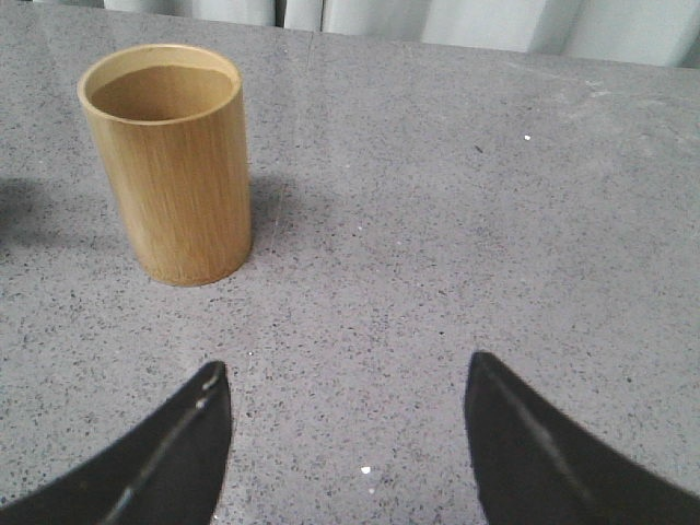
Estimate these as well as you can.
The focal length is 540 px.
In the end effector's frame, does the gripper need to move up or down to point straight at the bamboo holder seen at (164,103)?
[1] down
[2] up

[2]

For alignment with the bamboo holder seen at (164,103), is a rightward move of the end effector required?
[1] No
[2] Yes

[1]

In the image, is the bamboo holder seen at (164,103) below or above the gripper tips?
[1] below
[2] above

[2]

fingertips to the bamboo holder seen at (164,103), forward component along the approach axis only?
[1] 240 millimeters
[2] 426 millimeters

[1]

